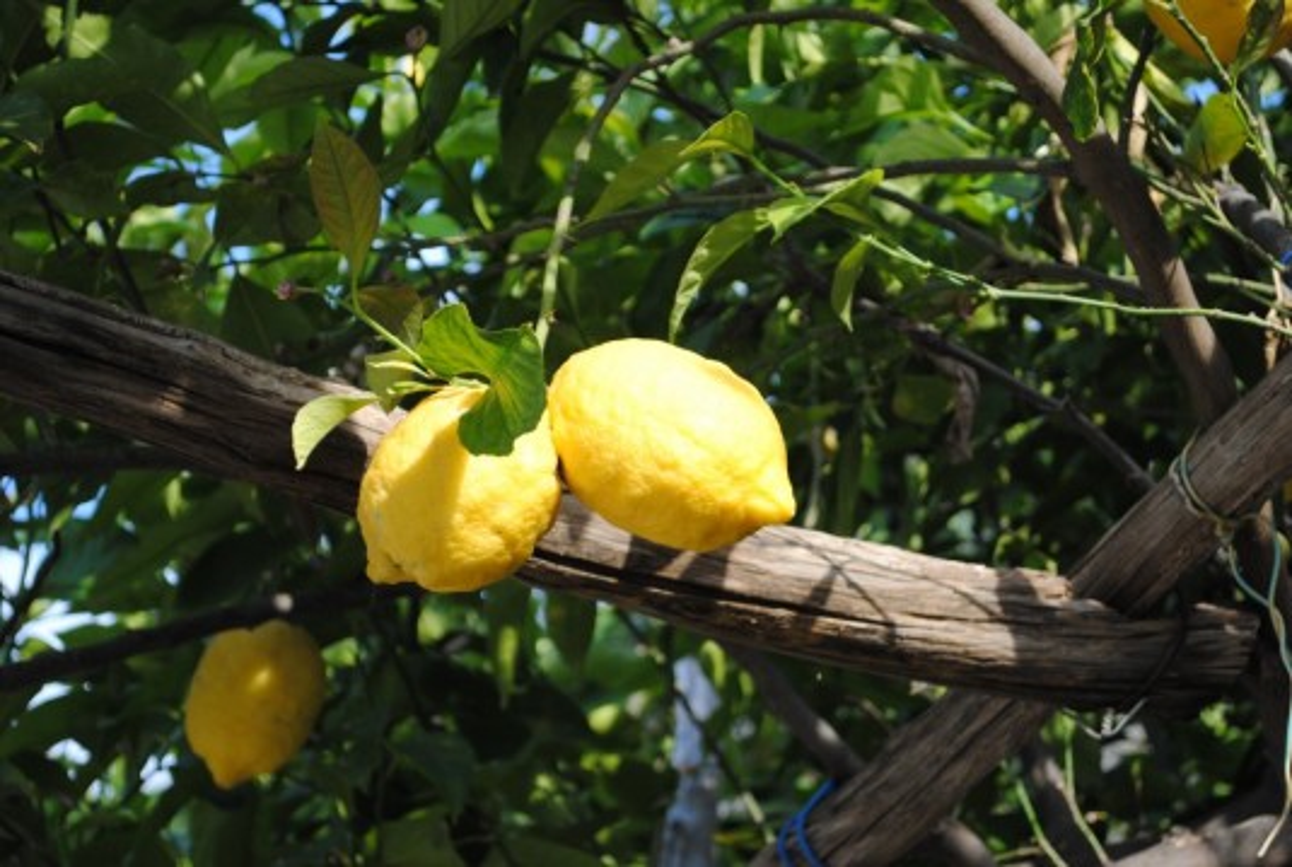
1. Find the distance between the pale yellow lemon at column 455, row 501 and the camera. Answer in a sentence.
It's 1.1 meters away.
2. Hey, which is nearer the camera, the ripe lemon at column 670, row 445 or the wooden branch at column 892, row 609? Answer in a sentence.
The ripe lemon is closer.
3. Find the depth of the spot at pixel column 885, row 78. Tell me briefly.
Maybe 1.7 meters.
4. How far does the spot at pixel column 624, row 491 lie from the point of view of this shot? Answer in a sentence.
That's 1.1 meters.
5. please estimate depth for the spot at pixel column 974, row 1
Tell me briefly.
Roughly 1.2 meters from the viewpoint.
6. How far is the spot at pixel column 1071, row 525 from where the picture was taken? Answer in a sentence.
The spot at pixel column 1071, row 525 sits about 1.8 meters away.
